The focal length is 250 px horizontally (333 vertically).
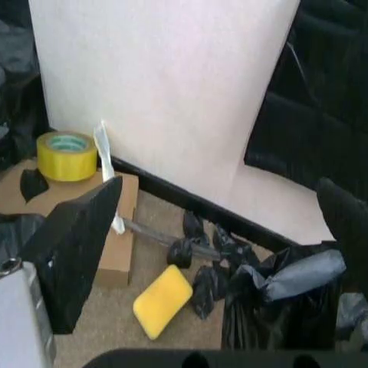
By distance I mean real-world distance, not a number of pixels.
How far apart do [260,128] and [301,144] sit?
0.079 m

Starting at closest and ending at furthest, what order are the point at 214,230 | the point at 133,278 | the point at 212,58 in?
the point at 212,58 → the point at 133,278 → the point at 214,230

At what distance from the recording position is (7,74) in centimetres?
49.2

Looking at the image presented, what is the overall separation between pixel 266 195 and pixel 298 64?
257 millimetres

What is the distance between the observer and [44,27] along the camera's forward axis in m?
0.500

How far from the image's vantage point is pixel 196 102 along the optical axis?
0.496 m

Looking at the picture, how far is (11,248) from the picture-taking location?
0.448m

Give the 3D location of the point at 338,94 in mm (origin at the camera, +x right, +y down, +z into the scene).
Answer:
(245, -106, 380)

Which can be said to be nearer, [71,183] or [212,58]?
[212,58]

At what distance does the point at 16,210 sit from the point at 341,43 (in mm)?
606

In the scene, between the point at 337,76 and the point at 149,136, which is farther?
the point at 149,136

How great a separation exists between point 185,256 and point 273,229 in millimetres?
237

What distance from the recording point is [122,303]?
1.692 ft

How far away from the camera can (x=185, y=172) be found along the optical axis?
60.2 centimetres

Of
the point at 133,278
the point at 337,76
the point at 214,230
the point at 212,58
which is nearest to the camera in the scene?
the point at 337,76

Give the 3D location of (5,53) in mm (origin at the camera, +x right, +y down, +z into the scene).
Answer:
(-346, -191, 502)

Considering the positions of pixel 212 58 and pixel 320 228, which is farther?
pixel 320 228

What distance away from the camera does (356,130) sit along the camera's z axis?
1.308 ft

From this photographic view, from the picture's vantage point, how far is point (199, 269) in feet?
1.917

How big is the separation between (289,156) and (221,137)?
13.9 centimetres

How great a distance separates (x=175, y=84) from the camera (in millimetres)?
487

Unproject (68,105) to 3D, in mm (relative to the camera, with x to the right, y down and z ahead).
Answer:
(-264, -135, 587)

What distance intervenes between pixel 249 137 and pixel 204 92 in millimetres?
109
